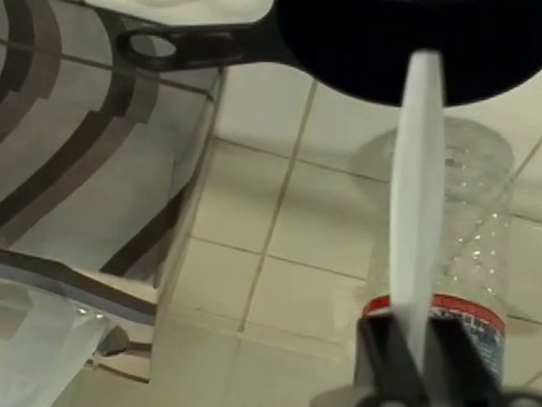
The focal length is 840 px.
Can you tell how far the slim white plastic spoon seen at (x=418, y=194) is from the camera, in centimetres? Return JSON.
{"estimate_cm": 17}

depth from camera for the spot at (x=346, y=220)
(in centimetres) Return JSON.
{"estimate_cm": 49}

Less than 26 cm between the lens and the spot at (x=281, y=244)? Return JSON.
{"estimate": false}

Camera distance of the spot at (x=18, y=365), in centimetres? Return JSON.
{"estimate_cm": 33}

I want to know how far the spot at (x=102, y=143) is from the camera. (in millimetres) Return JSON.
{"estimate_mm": 348}

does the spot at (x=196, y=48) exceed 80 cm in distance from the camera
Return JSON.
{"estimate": false}

